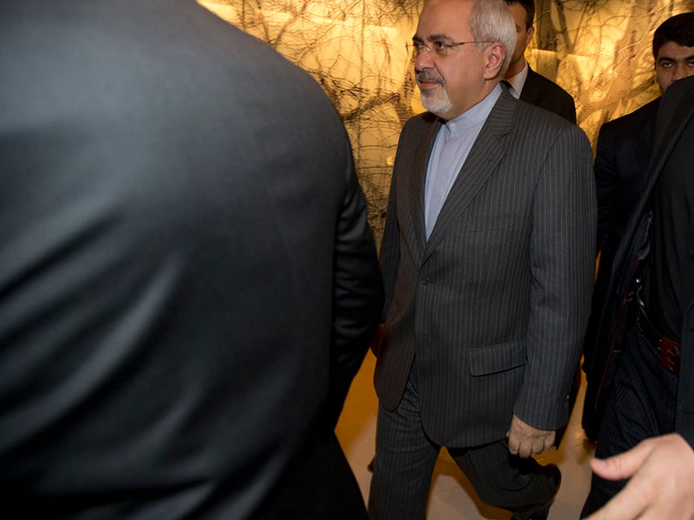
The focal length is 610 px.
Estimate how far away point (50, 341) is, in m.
0.505
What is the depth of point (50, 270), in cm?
50.0
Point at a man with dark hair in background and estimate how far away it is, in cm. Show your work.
Pixel: (633, 158)
Opposite edges: (585, 434), (686, 12)
Size in the image = sqrt((686 - 585)^2 + (434 - 12)^2) = 434 px
Physical size: about 98.2 cm
Distance = focal length * physical size / size in the image = 610 * 98.2 / 434 = 138.0 cm
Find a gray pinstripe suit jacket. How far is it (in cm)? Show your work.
Pixel: (488, 277)
Opposite edges: (460, 444), (520, 101)
Size in the image = sqrt((520 - 460)^2 + (444 - 101)^2) = 348 px
Physical size: about 66.3 cm
Distance = focal length * physical size / size in the image = 610 * 66.3 / 348 = 116.2 cm
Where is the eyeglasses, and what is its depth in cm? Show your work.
Pixel: (437, 47)
Opposite edges: (407, 51), (493, 40)
Size in the image = sqrt((493 - 407)^2 + (51 - 40)^2) = 87 px
Physical size: about 18.9 cm
Distance = focal length * physical size / size in the image = 610 * 18.9 / 87 = 132.5 cm
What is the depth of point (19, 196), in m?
0.487
